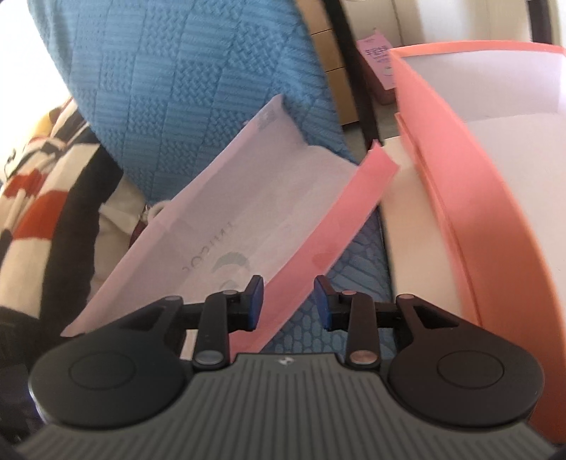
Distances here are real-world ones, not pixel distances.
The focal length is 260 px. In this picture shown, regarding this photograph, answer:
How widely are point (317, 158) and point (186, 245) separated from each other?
167 mm

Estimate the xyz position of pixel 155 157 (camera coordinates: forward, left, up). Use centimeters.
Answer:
(35.1, 19.6, 10.0)

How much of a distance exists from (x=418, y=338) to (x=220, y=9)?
0.302 metres

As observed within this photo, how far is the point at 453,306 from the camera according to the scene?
0.170 m

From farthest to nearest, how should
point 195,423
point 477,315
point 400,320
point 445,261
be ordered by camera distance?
1. point 445,261
2. point 477,315
3. point 400,320
4. point 195,423

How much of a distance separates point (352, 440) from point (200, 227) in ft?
0.835

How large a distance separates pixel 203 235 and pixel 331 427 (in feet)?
0.816

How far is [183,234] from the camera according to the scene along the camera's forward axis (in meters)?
0.261

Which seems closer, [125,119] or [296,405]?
[296,405]

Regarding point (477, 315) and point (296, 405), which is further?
point (477, 315)

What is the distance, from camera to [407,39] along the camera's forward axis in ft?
2.972

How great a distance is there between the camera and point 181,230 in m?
0.260

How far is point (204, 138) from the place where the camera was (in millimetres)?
320

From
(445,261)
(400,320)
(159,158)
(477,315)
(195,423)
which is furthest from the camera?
(159,158)

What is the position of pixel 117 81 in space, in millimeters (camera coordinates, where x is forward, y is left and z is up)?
(261, 227, 192)

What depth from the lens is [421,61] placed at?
0.201 meters

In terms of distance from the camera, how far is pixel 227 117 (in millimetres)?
295

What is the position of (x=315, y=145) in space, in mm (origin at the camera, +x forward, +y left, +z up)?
(294, -32, 91)

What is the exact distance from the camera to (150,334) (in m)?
0.062

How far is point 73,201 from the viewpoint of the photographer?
0.979 ft

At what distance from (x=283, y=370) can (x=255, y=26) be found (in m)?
0.282

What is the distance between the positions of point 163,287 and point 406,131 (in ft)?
1.025
